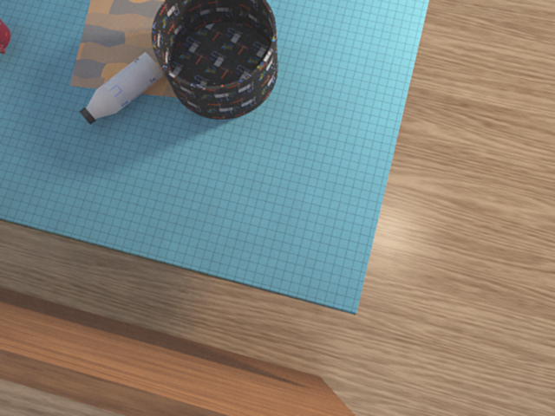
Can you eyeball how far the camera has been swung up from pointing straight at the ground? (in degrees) 14°
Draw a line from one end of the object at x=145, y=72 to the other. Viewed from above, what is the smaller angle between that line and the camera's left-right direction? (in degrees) 41°
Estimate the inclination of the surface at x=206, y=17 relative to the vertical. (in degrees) 1°
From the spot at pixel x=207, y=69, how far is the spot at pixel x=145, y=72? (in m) 0.12 m
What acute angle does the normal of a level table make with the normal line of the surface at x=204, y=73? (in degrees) 0°
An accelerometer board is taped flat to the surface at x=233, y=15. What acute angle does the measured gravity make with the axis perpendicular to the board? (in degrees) 89°
